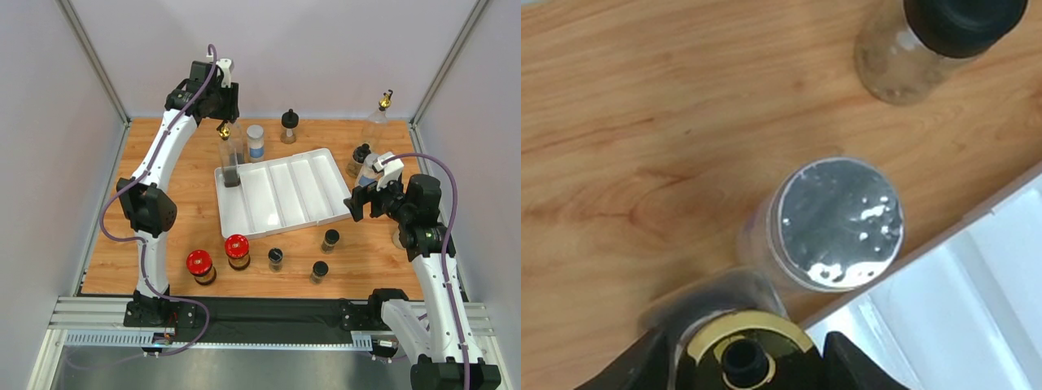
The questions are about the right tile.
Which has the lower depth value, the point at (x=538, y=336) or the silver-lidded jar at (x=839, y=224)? The silver-lidded jar at (x=839, y=224).
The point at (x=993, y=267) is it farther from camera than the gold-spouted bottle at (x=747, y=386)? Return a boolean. True
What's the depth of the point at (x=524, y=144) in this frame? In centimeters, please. 38.2 cm.
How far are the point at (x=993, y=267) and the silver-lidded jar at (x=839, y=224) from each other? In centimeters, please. 21.0 cm.
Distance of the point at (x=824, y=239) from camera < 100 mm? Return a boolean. False
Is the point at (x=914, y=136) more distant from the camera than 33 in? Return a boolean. False
